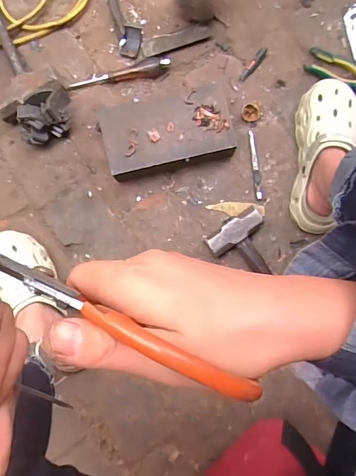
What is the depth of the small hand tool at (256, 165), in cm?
71.8
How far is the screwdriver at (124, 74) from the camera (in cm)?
72.7
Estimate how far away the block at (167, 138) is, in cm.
69.8
